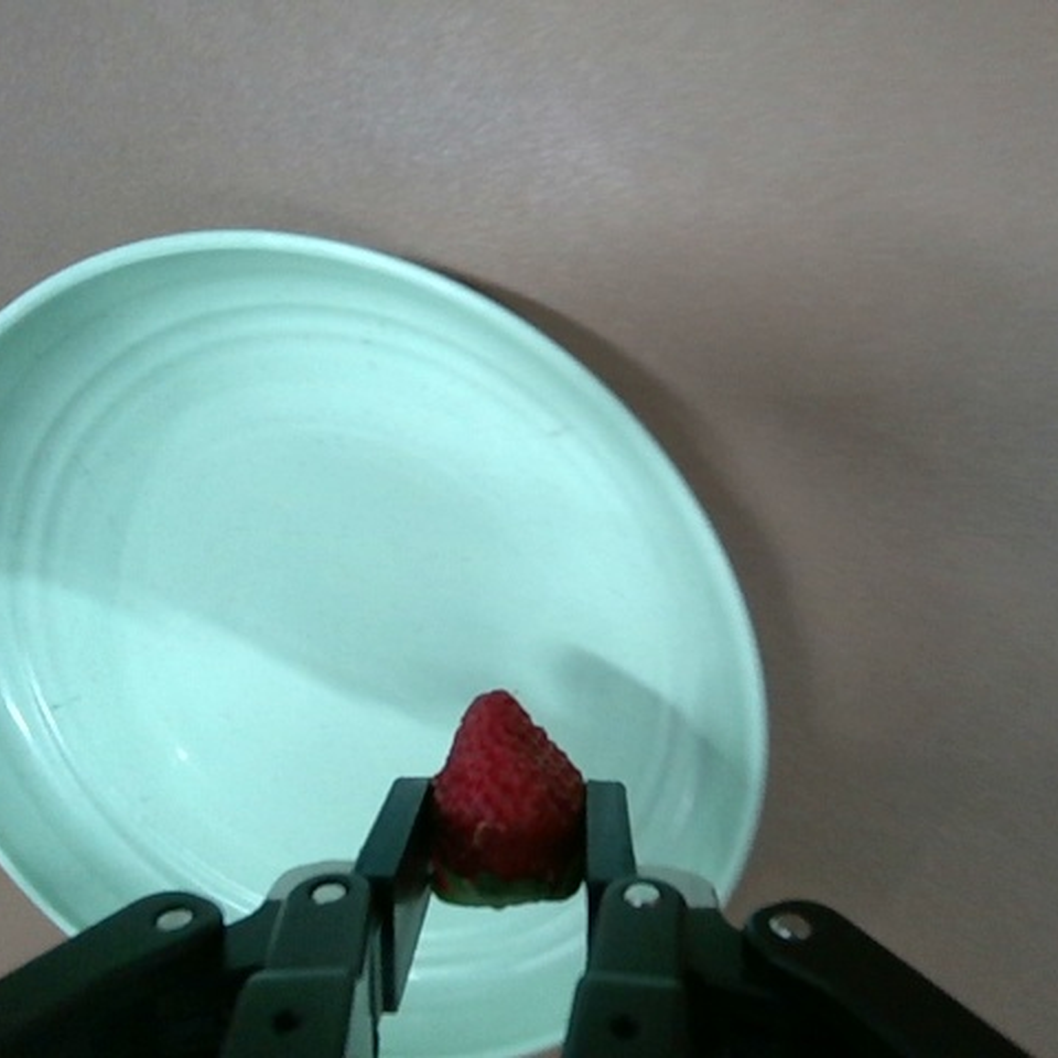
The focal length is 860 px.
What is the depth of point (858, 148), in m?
0.15
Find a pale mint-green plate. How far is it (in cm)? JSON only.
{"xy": [252, 497], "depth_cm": 19.0}
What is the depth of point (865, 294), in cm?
16.2
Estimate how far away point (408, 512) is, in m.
0.18
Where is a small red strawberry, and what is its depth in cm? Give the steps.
Position in the image: (512, 794)
Edges: (509, 695), (509, 902)
Apparent size = 902 - 695 = 207 px
Actual size ≈ 3.7 cm
Depth = focal length * actual size / apparent size = 860 * 3.7 / 207 = 15.4 cm
